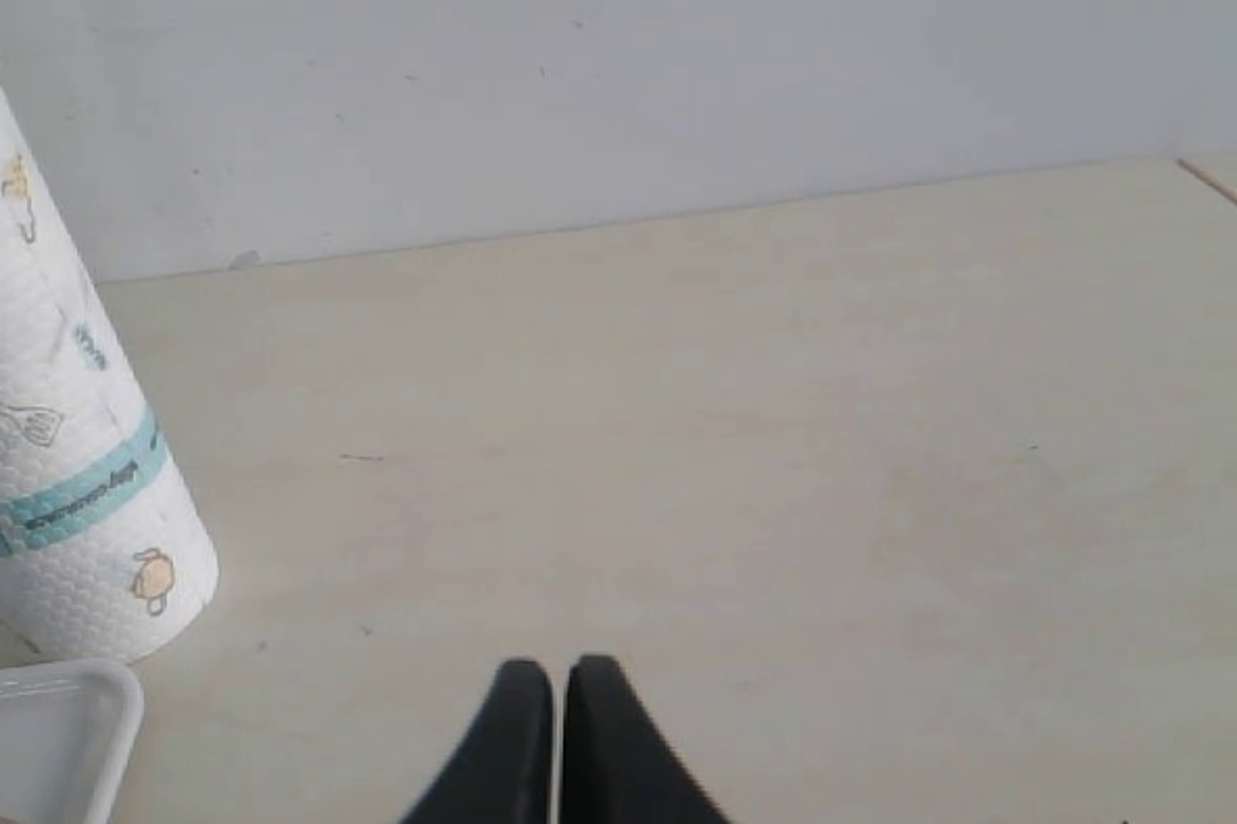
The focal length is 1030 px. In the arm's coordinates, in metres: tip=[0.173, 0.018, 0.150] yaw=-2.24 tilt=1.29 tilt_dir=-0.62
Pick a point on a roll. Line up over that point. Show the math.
Roll: pixel (30, 426)
Going straight down, the gripper lands: below the image
Gap right in the image ≈ -0.184 m
Gap up in the image ≈ 0.197 m
Image right, in the arm's axes = (cos(yaw), sin(yaw)) = (cos(-2.24), sin(-2.24)) = (-0.620, -0.784)
Image up, in the arm's axes = (-sin(yaw), cos(yaw)) = (0.784, -0.620)
Move = gap right · image right + gap up · image up = -0.184 · (-0.620, -0.784) + 0.197 · (0.784, -0.620) = (0.269, 0.022) m
Target = tip + move = (0.173, 0.018) + (0.269, 0.022) = (0.442, 0.040) m
Distance to move = √(0.269² + 0.022²) = 0.270 m
Lined up before the move (within 0.02 m)? 0.270 ≥ 0.02, so no
